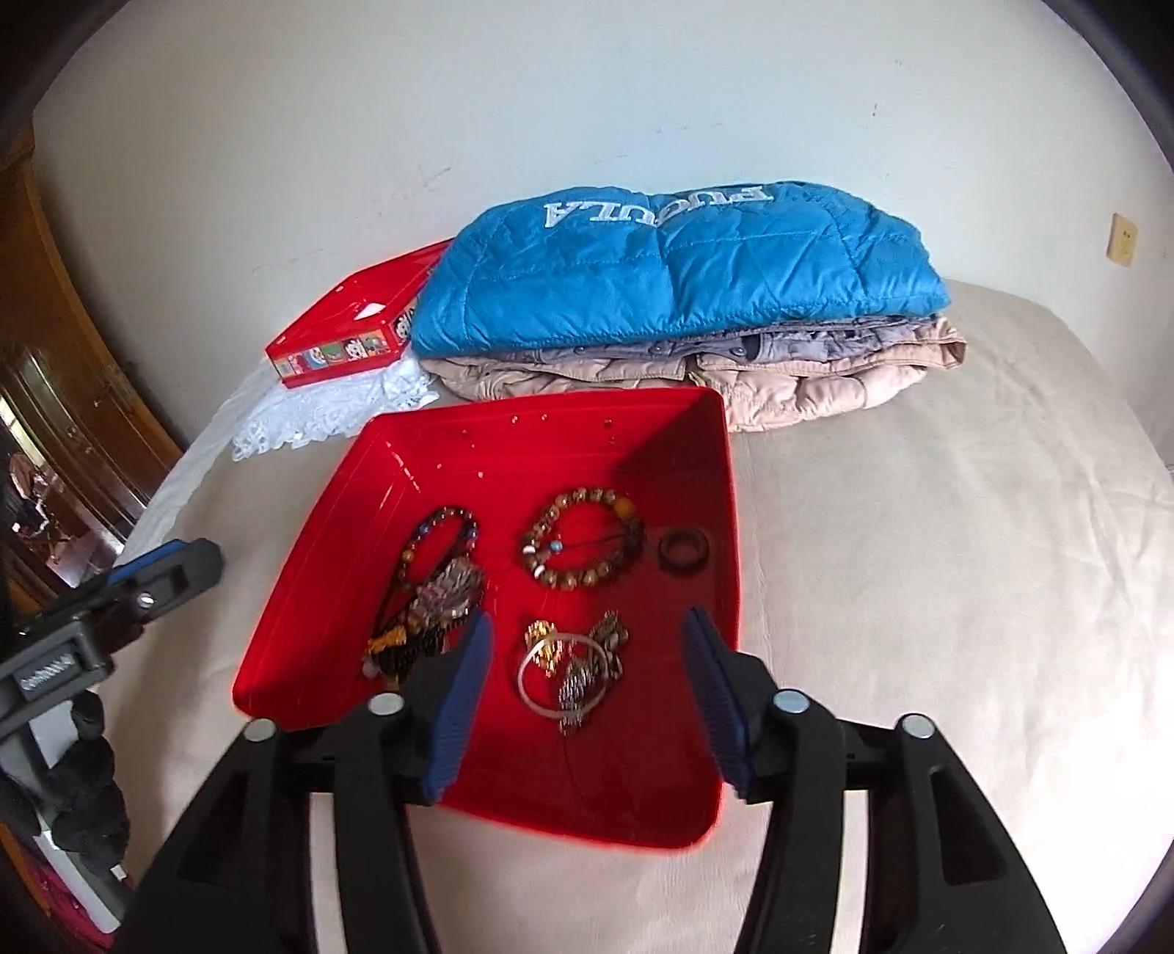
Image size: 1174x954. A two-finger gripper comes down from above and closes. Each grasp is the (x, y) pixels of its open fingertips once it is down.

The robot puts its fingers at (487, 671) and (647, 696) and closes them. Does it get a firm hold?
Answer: Yes

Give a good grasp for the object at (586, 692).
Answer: [[534, 726], [613, 602]]

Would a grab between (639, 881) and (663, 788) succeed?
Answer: Yes

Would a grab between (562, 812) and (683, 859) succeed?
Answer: No

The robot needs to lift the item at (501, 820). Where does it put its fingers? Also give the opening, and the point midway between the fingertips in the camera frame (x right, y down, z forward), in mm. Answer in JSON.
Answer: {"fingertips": [[580, 795], [584, 867]], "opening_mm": 32, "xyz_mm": [-2, 129, 142]}

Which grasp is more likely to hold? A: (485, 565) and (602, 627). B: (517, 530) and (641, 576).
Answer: B

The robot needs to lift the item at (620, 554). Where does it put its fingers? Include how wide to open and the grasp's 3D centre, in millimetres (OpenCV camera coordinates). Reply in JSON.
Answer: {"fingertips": [[531, 516], [643, 566]], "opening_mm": 84, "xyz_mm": [-3, 24, 275]}

